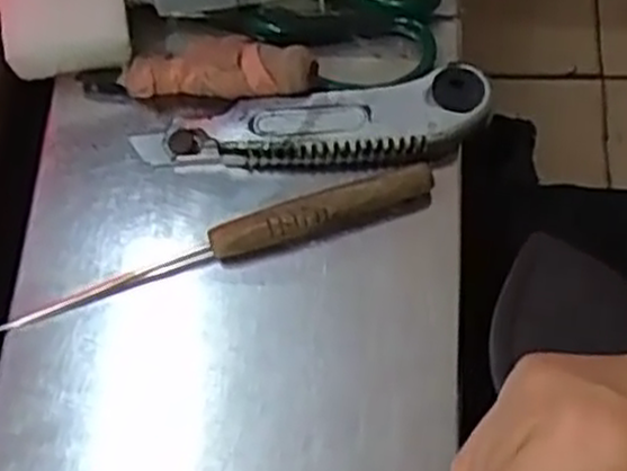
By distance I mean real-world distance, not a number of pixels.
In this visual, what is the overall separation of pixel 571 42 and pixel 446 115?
3.435ft

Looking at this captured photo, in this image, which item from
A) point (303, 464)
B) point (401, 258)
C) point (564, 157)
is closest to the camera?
point (303, 464)

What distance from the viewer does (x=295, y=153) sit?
40.2cm

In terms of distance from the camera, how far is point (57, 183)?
0.42 metres

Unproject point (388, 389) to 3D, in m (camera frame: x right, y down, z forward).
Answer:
(0.031, 0.064, 0.369)

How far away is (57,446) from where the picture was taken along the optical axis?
37.1 cm

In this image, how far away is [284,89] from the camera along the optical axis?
1.328 ft

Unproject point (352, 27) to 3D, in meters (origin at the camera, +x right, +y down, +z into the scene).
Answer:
(0.019, -0.102, 0.435)

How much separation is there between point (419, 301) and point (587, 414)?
159mm

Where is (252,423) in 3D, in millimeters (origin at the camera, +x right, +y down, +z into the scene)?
(-25, 77, 365)

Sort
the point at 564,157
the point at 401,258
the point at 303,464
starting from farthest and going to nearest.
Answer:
the point at 564,157 → the point at 401,258 → the point at 303,464

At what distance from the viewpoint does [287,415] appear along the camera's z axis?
36.5 cm

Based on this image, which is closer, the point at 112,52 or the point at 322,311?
the point at 322,311

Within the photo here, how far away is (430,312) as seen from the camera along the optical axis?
1.261 feet

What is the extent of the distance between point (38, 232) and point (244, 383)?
12.3 centimetres

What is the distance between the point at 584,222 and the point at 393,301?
7.24 inches

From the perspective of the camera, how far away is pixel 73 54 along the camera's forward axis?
1.398 ft

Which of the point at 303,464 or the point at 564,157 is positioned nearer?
the point at 303,464

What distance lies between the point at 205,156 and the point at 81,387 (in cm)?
11.6

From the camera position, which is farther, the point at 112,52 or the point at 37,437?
the point at 112,52

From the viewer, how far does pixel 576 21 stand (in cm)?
136.1

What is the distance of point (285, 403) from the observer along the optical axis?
1.205 feet

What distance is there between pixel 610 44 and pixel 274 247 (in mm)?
1134
